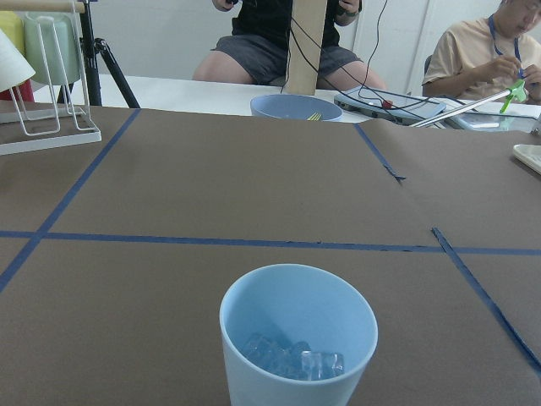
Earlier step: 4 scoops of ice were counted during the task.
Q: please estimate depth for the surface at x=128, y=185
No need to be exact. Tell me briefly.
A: Depth: 46cm.
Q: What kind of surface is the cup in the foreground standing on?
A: A brown tabletop marked with blue tape
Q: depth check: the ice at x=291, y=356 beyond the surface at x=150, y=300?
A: No.
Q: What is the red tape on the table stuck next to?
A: The tape is blue, not red.
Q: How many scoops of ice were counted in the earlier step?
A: 4 scoops
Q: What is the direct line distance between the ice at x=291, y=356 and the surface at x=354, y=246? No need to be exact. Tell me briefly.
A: Approximately 19cm.
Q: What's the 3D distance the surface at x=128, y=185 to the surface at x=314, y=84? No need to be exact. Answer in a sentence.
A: I'd say 97cm.
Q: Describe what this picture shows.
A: A light blue cup holding clear ice cubes stands on a brown surface marked with blue tape, with a rack of cups to the left and two people seated in the background.
